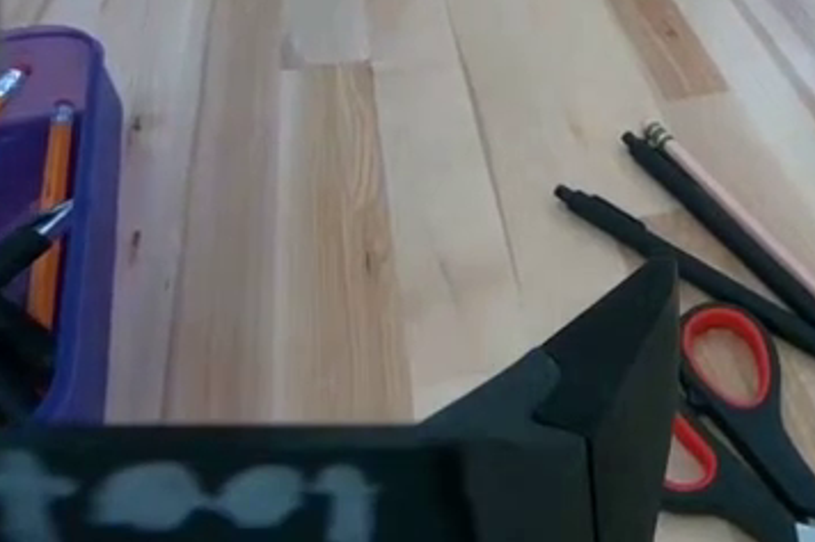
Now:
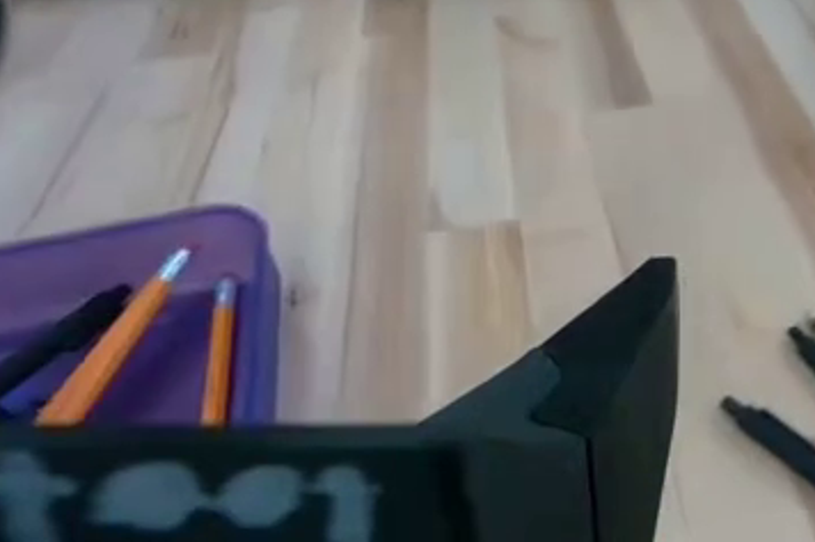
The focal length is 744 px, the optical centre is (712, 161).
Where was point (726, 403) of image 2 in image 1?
[559, 191]
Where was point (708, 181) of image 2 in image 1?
[558, 28]
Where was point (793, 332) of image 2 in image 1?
[626, 137]
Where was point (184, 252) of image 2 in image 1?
[15, 73]
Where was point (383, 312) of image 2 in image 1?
[231, 134]
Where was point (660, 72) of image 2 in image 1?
out of view
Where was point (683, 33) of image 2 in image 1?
out of view
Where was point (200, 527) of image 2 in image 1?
on the gripper
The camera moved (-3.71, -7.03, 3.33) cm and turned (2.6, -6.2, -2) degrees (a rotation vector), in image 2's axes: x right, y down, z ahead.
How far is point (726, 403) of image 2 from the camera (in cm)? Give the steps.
Same point in image 1: (559, 191)
Lens distortion: small
With the camera's turn undone = (559, 191) rotated by (-2.6, 6.2, 2) degrees = (640, 220)
Shift in y = 220 - 403 = -183 px
Pixels from centre = 220 - 161 = 59 px
Depth = (focal length * move down - pixels from centre * move ahead) / shift = (744 * (-7.03) - 59 * 3.33) / (-183) = (-5230.32 - 196.47) / (-183) = -5426.79 / (-183) = 29.7 cm
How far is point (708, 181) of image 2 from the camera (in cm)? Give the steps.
Same point in image 1: (558, 28)
Lens distortion: small
With the camera's turn undone = (558, 28) rotated by (-2.6, 6.2, 2) degrees = (645, 61)
Shift in y = 61 - 181 = -120 px
Pixels from centre = 61 - 161 = -100 px
Depth = (focal length * move down - pixels from centre * move ahead) / shift = (744 * (-7.03) - (-100) * 3.33) / (-120) = (-5230.32 - (-333)) / (-120) = -4897.32 / (-120) = 40.8 cm
